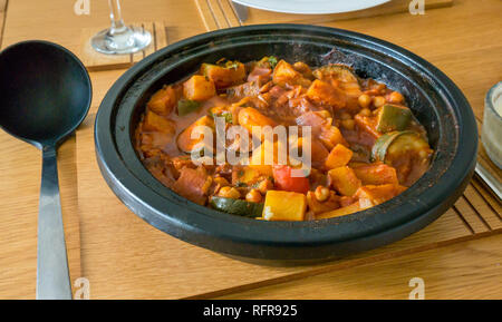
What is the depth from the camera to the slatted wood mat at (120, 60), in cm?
74.6
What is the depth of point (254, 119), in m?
0.582
